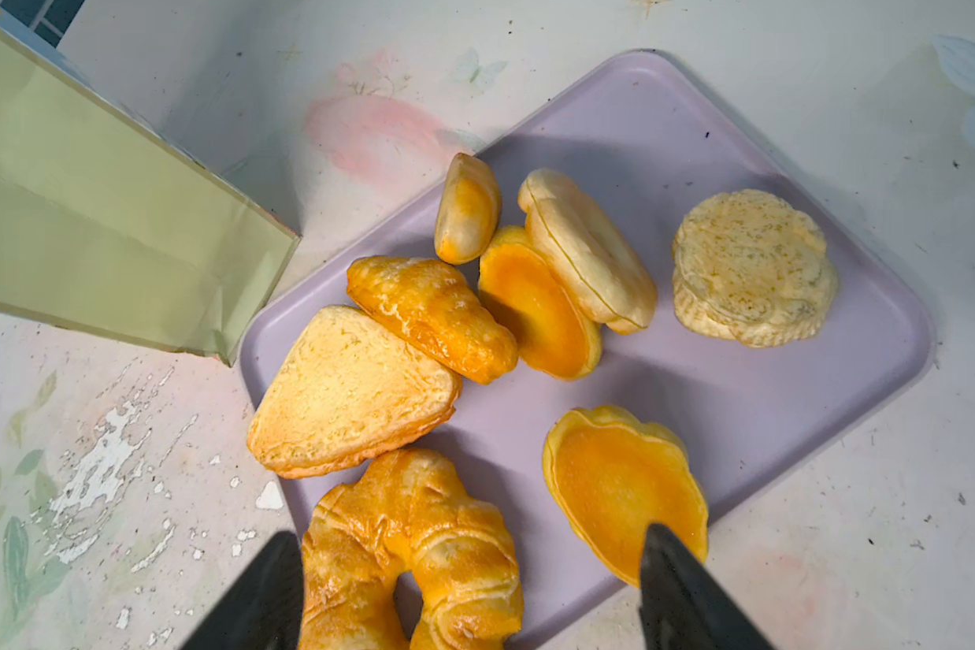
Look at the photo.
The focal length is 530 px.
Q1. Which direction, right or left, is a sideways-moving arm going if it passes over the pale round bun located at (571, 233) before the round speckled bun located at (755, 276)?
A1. right

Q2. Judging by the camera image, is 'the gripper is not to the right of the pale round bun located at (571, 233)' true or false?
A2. true

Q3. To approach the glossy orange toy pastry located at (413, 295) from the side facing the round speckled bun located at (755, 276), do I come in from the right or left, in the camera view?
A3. right

